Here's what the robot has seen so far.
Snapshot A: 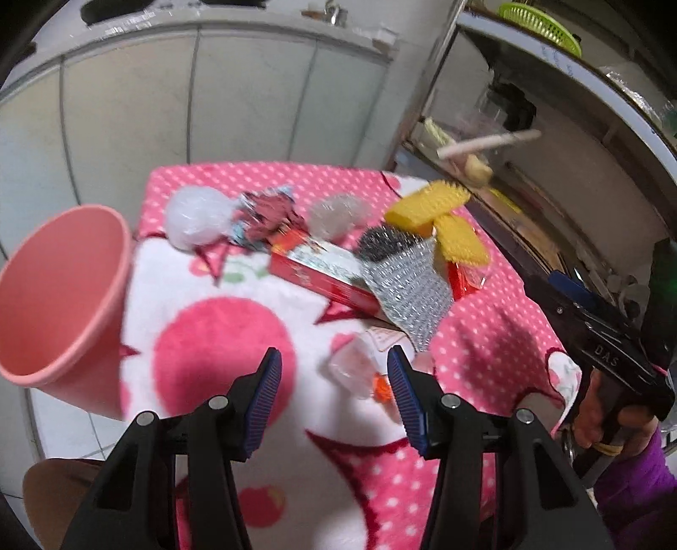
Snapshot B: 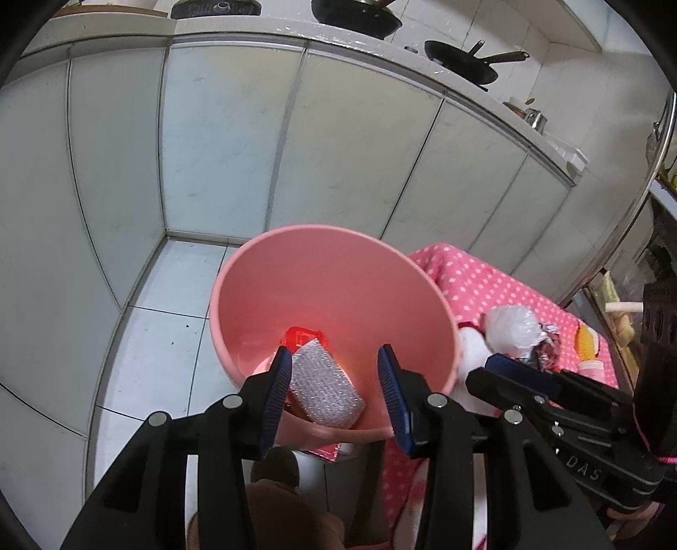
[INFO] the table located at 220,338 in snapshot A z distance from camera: 17.4cm
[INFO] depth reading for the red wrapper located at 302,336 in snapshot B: 37.2cm
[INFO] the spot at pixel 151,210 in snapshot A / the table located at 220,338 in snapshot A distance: 17.1cm
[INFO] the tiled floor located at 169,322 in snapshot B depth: 62.7cm
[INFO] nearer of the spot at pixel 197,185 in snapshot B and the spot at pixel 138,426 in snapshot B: the spot at pixel 138,426 in snapshot B
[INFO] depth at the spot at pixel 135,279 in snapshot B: 61.4cm
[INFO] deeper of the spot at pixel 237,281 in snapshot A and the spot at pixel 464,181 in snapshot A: the spot at pixel 464,181 in snapshot A
